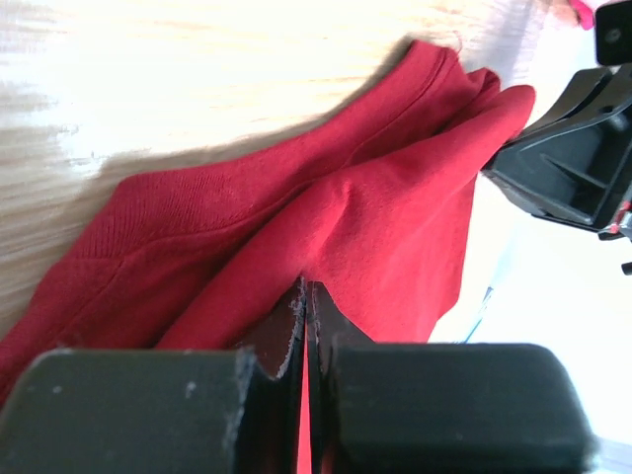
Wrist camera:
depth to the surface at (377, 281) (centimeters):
17.8
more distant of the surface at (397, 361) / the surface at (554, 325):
surface at (554, 325)
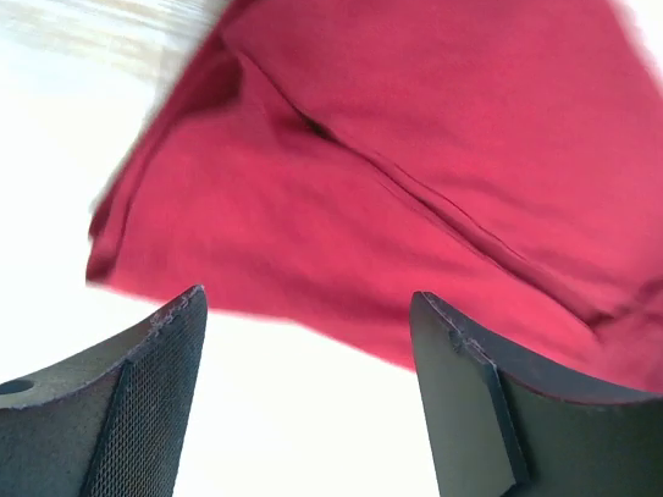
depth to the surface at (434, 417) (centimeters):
12.1
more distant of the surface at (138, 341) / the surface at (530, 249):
surface at (530, 249)
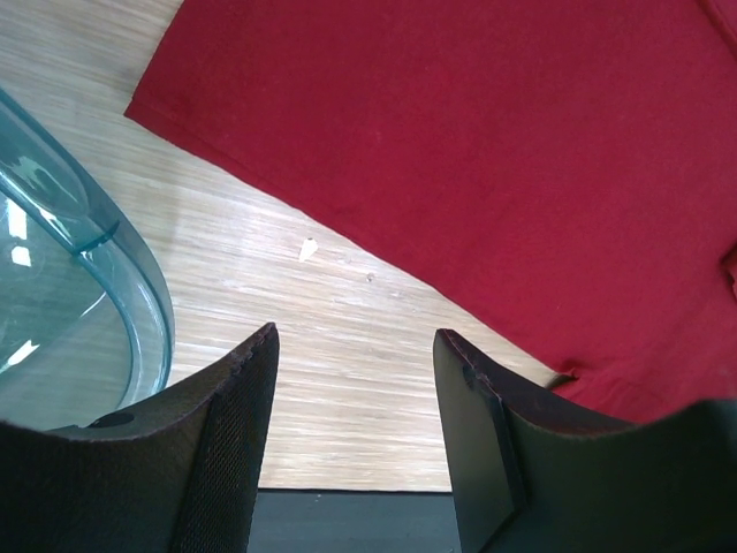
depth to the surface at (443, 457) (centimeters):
41.8
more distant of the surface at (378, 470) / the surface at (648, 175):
surface at (378, 470)
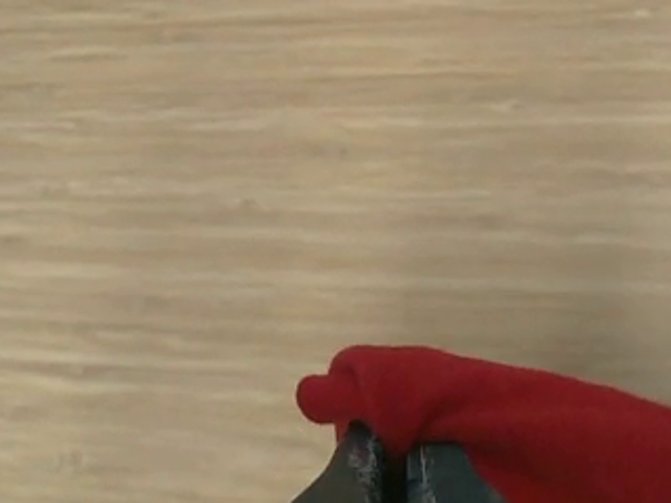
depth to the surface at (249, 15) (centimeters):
35.0
